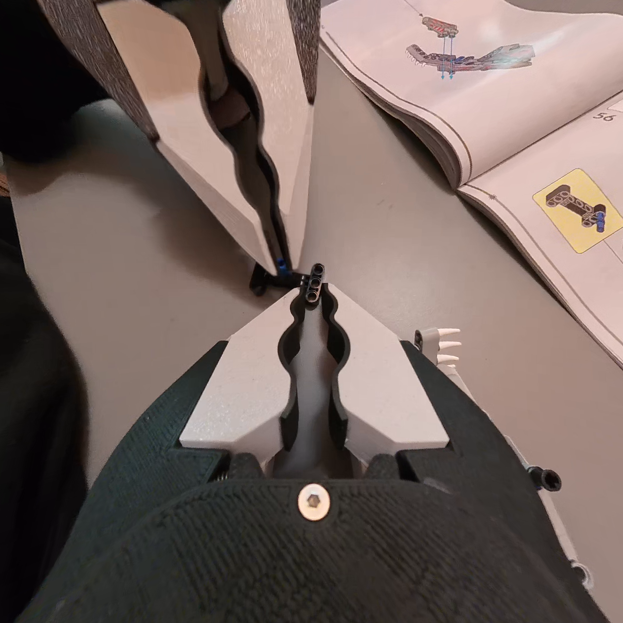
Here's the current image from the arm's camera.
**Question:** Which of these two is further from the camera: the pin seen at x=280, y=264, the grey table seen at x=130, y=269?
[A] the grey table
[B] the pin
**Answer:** [A] the grey table

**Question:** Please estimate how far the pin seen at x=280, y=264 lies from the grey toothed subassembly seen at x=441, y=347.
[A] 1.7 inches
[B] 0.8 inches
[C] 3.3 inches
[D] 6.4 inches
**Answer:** [C] 3.3 inches

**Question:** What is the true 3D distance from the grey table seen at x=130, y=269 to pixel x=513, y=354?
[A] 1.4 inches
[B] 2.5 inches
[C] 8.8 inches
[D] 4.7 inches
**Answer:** [C] 8.8 inches

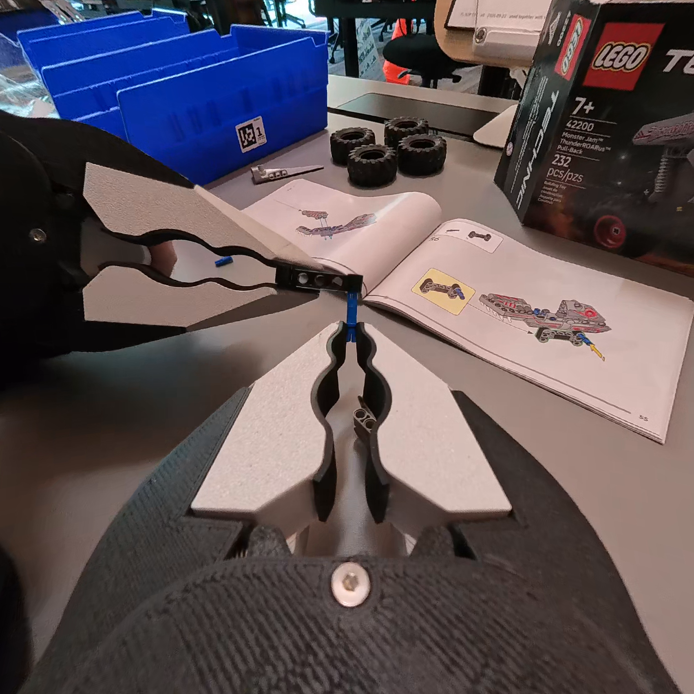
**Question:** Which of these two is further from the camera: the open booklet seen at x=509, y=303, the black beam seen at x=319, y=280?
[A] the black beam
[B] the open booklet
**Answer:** [B] the open booklet

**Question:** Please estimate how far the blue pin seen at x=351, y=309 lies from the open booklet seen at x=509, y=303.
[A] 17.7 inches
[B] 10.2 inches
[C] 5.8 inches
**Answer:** [C] 5.8 inches

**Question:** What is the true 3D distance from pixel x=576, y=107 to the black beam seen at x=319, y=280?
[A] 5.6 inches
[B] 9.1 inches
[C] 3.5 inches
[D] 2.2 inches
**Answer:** [B] 9.1 inches

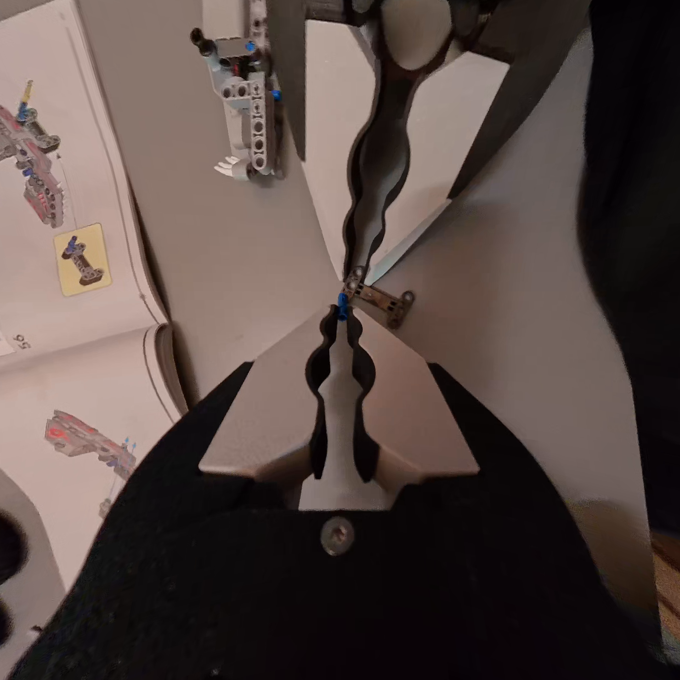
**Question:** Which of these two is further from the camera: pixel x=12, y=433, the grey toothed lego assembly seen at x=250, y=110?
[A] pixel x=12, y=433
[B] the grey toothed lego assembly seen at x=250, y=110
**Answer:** [A] pixel x=12, y=433

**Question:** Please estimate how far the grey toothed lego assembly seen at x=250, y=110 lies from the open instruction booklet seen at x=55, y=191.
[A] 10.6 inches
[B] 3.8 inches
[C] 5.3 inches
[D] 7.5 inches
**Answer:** [C] 5.3 inches

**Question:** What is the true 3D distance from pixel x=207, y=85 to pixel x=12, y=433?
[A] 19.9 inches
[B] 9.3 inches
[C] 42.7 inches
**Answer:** [B] 9.3 inches

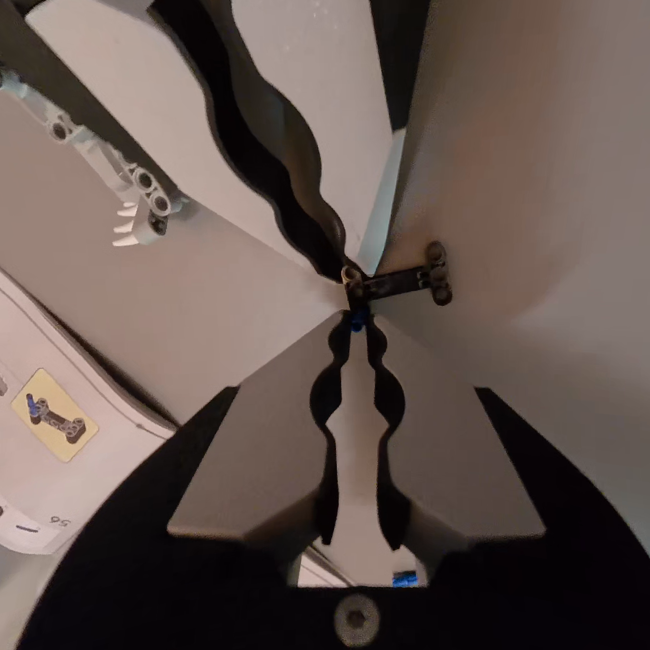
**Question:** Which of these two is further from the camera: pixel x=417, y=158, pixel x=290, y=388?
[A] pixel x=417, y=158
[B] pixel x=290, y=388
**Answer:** [A] pixel x=417, y=158

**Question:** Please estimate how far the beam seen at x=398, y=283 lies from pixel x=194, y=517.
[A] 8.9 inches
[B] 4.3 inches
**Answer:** [B] 4.3 inches

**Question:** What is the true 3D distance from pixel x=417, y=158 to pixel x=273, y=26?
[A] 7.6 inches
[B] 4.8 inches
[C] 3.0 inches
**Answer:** [C] 3.0 inches

